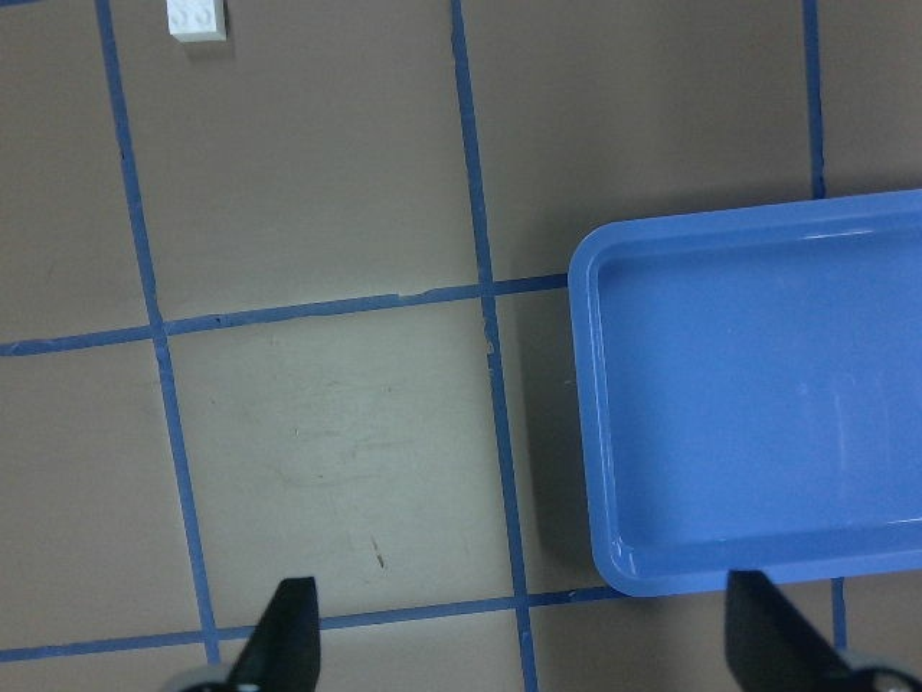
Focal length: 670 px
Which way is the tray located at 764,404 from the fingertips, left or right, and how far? right 20.4 cm
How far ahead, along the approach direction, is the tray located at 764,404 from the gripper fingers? around 32.9 cm
